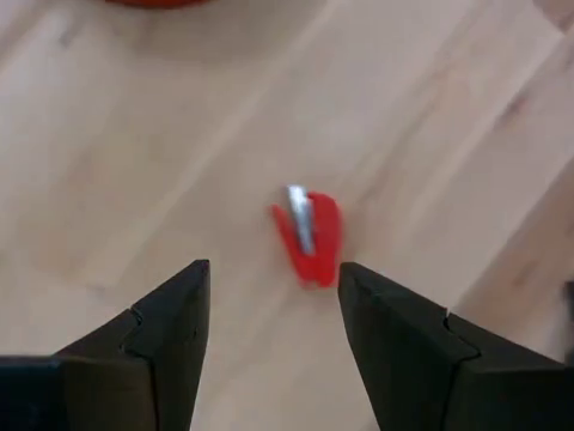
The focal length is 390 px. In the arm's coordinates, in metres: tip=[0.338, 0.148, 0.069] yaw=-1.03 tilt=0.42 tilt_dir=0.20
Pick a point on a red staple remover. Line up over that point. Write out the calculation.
Red staple remover: at (310, 235)
Going straight down, the gripper lands at: (244, 268)
Offset right in the image: about 0.025 m
Offset up in the image: about 0.015 m
Image right, in the arm's axes = (cos(yaw), sin(yaw)) = (cos(-1.03), sin(-1.03)) = (0.515, -0.857)
Image up, in the arm's axes = (-sin(yaw), cos(yaw)) = (0.857, 0.515)
Move = offset right * image right + offset up * image up = 0.025 * (0.515, -0.857) + 0.015 * (0.857, 0.515) = (0.026, -0.014) m
Goal = tip + move = (0.338, 0.148) + (0.026, -0.014) = (0.364, 0.134) m
Distance to move = sqrt(0.026^2 + (-0.014)^2) = 0.030 m
Lined up already (within 0.02 m)? 0.030 >= 0.02, so no
